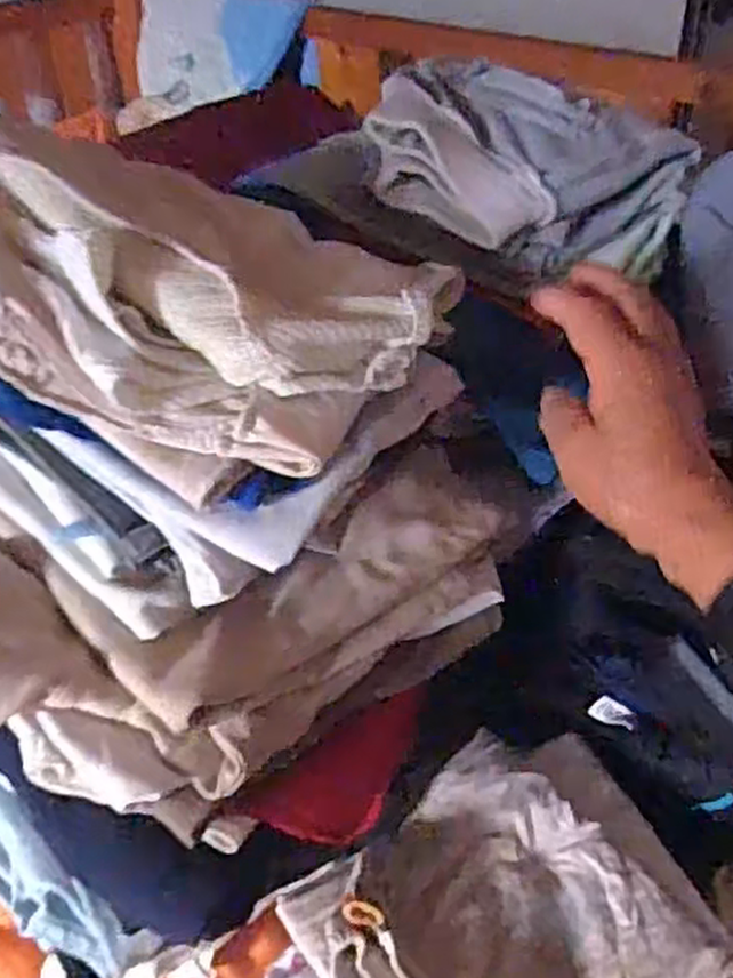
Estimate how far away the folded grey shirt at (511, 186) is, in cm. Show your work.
Endpoints: (364, 118), (672, 232)
Actual span ≈ 19.9 cm
Apparent span = √((672 − 364)² + (232 − 118)²) = 328 px
Focal length ≈ 900 px
Distance from the camera = focal length × actual span ÷ apparent span = 900 × 19.9 ÷ 328 = 54.6 cm
